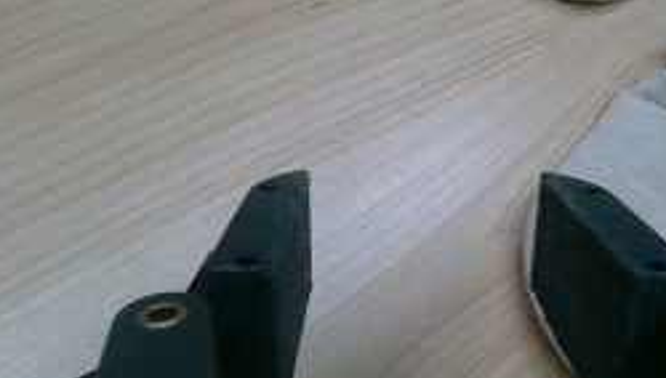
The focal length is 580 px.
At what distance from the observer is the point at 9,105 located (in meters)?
0.171

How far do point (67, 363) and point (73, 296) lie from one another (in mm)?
16

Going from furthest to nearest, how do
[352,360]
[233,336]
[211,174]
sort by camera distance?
[211,174], [352,360], [233,336]

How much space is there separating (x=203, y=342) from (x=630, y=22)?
0.730 ft

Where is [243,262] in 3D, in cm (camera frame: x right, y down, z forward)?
(-1.2, 1.0, 7.8)

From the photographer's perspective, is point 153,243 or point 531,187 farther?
point 531,187

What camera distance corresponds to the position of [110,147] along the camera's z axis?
6.52 inches

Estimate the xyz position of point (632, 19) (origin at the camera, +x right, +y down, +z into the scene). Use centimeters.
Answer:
(12.0, -6.8, 22.4)

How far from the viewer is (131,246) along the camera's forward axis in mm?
149

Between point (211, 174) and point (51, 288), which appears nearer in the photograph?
point (51, 288)

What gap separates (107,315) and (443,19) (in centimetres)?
15.2

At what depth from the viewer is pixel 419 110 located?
0.605 ft

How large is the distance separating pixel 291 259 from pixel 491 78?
0.442 ft

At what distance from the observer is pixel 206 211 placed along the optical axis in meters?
0.156

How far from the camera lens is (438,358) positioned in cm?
13.8

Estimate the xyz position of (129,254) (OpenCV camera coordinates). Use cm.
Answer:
(-5.1, 1.6, 14.7)

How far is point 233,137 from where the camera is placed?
17.2 centimetres

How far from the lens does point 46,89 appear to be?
0.577 feet

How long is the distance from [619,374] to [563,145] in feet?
0.398

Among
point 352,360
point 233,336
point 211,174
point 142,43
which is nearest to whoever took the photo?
point 233,336

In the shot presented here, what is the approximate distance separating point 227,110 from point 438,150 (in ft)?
0.214

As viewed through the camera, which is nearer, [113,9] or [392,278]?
[392,278]

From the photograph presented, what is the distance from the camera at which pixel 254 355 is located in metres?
0.077
